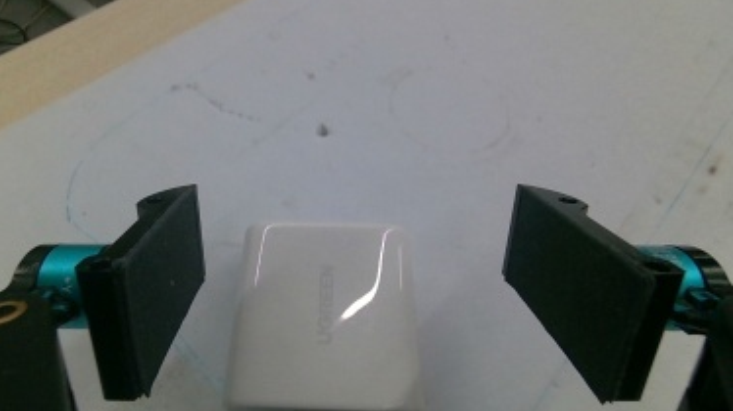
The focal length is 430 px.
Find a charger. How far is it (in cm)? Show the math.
Location: (324, 341)
Opposite edges: (234, 331), (416, 331)
Span in the image = 416 - 234 = 182 px
Real span: about 4.6 cm
Distance from the camera = focal length * real span / span in the image = 430 * 4.6 / 182 = 10.9 cm
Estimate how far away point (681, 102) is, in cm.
18.3
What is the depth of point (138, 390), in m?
0.074
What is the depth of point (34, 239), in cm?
14.8
